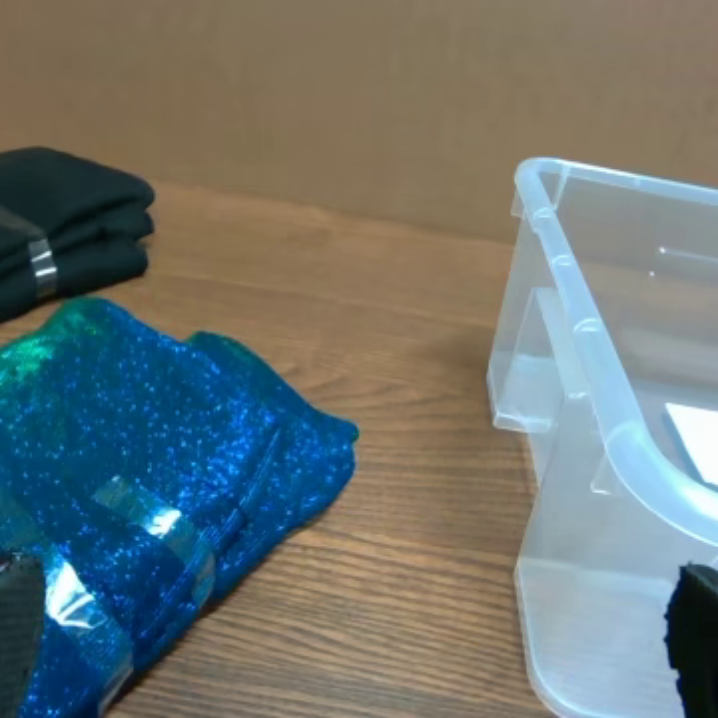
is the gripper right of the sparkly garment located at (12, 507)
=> yes
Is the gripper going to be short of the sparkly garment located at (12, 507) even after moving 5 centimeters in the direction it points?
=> yes
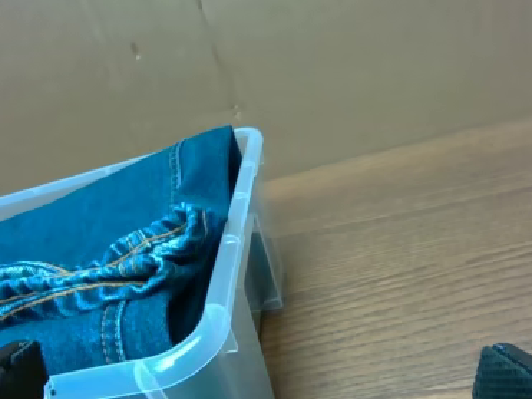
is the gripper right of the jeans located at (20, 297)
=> yes
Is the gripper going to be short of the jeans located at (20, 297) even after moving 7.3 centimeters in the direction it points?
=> yes
